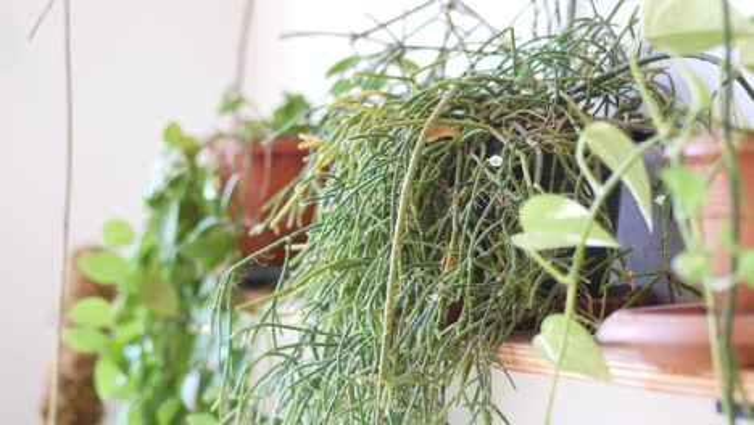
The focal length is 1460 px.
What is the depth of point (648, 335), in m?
0.854
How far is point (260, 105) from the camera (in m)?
2.248
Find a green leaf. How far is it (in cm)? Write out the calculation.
Position in the image: (616, 158)
Opposite edges: (593, 123), (651, 229)
Span in pixels = sqrt((651 - 593)**2 + (229 - 123)**2) = 121 px
Physical span ~ 7.3 cm
Depth = focal length * physical span / span in pixels = 1460 * 7.3 / 121 = 88.1 cm
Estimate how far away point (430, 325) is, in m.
1.096
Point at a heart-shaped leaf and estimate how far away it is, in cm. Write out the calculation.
Position in the image: (558, 224)
Opposite edges: (521, 219), (614, 239)
Span in pixels = sqrt((614 - 521)**2 + (239 - 219)**2) = 95 px
Physical span ~ 5.9 cm
Depth = focal length * physical span / span in pixels = 1460 * 5.9 / 95 = 90.7 cm
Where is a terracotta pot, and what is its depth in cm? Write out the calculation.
Position in the image: (261, 185)
Opposite edges: (256, 144), (269, 263)
Span in pixels = sqrt((269 - 256)**2 + (263 - 144)**2) = 120 px
Physical span ~ 13.6 cm
Depth = focal length * physical span / span in pixels = 1460 * 13.6 / 120 = 165.5 cm
